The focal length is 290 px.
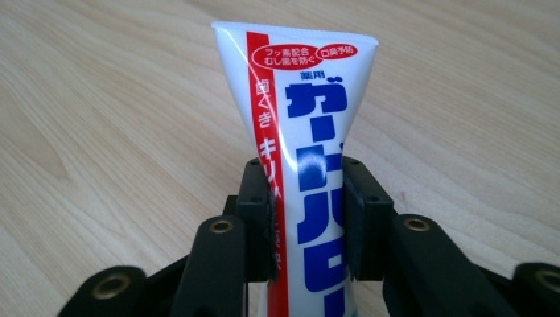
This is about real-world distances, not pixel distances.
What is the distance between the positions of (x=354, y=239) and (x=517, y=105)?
5.82 inches

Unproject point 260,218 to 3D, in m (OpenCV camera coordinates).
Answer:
(-0.005, 0.015, 0.074)

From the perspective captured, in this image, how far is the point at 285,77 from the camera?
7.8 centimetres

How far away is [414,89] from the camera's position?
0.17 m

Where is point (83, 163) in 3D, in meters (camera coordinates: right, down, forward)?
(-0.115, 0.003, 0.168)

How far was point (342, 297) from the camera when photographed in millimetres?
79

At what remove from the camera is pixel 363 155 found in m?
0.16

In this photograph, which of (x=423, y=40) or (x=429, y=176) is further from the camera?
(x=423, y=40)

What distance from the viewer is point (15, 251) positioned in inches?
6.01

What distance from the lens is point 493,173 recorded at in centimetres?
14.7

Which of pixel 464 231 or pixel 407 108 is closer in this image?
pixel 464 231

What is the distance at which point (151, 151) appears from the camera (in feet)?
0.55

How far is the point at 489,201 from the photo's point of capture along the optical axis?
14.2cm

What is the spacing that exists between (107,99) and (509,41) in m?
0.25

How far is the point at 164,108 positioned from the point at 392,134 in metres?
0.14

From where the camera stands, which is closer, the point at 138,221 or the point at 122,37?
the point at 138,221

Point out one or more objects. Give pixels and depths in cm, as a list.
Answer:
- toothpaste tube (307, 132): 7.8 cm

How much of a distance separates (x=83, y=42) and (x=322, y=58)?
0.654 ft
